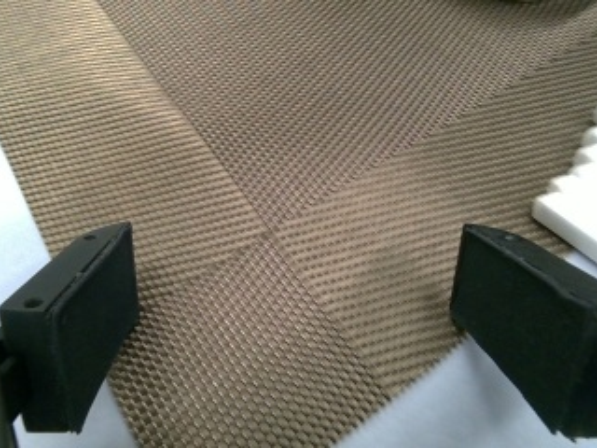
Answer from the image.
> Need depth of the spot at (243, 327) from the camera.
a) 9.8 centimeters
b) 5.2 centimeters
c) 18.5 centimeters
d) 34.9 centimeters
a
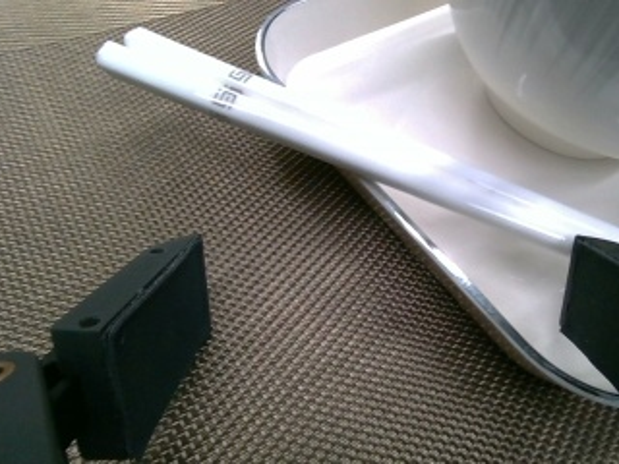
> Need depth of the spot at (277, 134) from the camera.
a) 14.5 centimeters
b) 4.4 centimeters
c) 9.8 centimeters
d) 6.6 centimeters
c
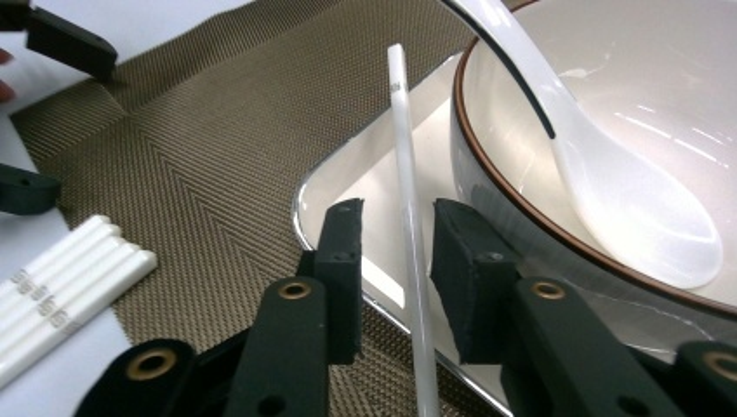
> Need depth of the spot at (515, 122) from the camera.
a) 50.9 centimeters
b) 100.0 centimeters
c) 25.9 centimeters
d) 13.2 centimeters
d
